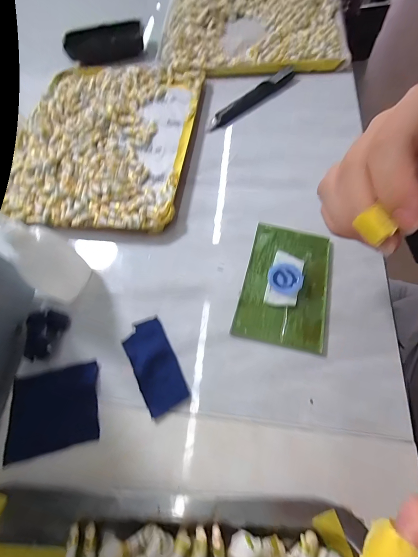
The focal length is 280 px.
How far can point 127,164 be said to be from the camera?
301 mm

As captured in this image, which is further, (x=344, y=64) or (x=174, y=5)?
(x=174, y=5)

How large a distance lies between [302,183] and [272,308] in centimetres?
13.8

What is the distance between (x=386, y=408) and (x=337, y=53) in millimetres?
397

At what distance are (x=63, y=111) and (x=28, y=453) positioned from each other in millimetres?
361

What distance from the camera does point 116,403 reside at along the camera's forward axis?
0.21m

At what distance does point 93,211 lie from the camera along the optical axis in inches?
10.60

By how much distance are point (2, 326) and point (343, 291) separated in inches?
10.34

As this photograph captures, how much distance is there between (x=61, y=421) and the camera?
207mm

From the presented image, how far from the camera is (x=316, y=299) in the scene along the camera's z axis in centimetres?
22.5

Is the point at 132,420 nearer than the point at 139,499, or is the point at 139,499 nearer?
the point at 139,499

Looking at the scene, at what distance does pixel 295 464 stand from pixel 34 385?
198mm

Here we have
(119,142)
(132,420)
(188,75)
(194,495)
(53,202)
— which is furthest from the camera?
(188,75)

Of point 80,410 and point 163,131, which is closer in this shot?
point 80,410

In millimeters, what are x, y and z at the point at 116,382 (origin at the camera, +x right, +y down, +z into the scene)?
(-71, 79, 216)

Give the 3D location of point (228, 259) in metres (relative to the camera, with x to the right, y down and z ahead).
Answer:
(0.018, -0.017, 0.251)

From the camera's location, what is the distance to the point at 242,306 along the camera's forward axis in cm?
23.1

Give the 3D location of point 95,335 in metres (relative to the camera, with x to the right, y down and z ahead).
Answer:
(-0.092, 0.046, 0.230)

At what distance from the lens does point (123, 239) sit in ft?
0.88

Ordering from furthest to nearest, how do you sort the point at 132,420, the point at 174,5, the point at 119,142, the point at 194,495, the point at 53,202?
1. the point at 174,5
2. the point at 119,142
3. the point at 53,202
4. the point at 132,420
5. the point at 194,495

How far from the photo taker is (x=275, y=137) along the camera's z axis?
311 mm

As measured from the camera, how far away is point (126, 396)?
8.33 inches

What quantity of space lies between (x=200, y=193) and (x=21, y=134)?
0.23 meters
